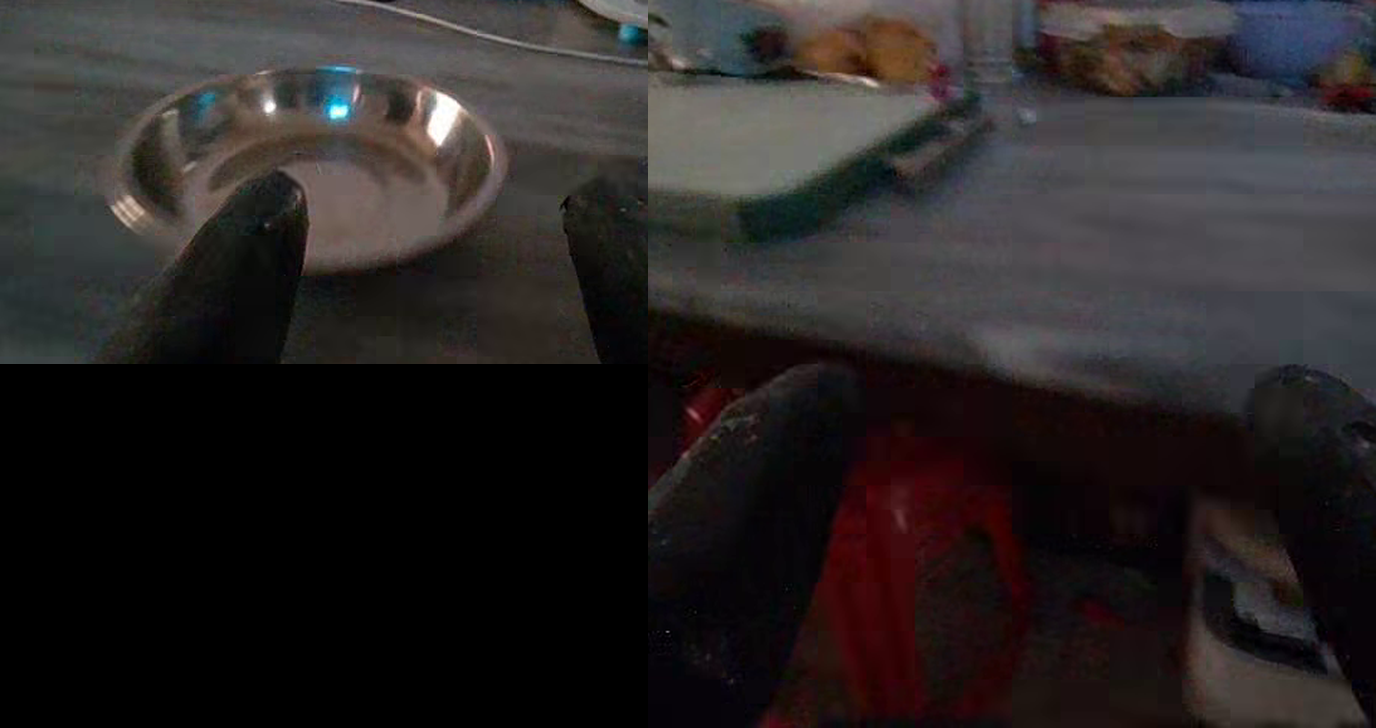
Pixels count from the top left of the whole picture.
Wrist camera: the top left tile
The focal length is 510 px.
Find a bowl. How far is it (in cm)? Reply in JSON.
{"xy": [309, 155], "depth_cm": 22.6}
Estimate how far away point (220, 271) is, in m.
0.07
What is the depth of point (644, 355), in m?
0.07
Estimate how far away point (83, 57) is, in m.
0.30
